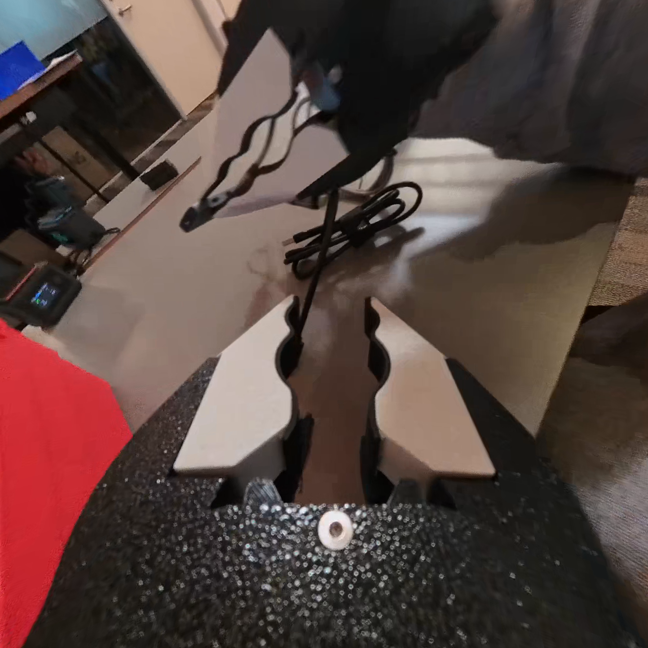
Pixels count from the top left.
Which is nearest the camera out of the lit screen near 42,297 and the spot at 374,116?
spot at 374,116
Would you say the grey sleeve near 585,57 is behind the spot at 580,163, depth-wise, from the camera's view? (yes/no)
no
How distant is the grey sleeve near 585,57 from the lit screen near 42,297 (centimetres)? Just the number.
56.3
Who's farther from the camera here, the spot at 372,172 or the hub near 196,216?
spot at 372,172
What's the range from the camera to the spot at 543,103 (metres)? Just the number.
0.180
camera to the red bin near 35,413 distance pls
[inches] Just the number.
6.8
